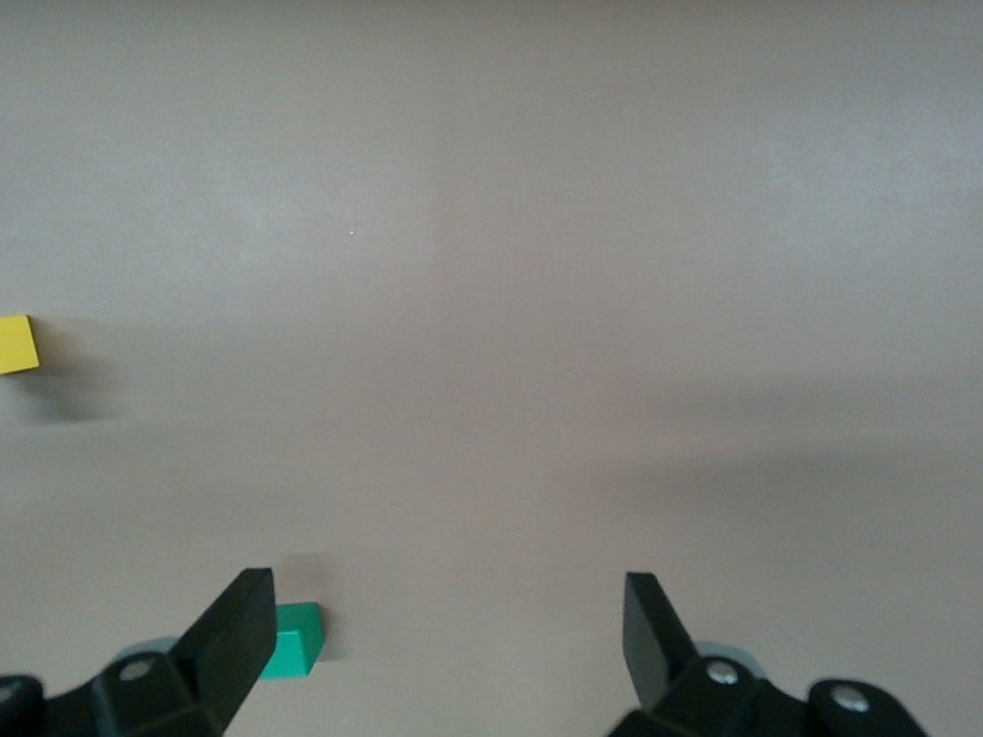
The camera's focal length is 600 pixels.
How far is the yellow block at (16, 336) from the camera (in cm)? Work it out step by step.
True size ≈ 5.0 cm
Opposite edges: (15, 317), (20, 370)
Apparent size = sqrt((20 - 15)^2 + (370 - 317)^2) = 53 px
Distance from the camera = focal length * true size / apparent size = 600 * 5.0 / 53 = 56.6 cm
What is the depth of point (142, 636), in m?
0.61
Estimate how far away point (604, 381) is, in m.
0.55
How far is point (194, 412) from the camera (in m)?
0.57
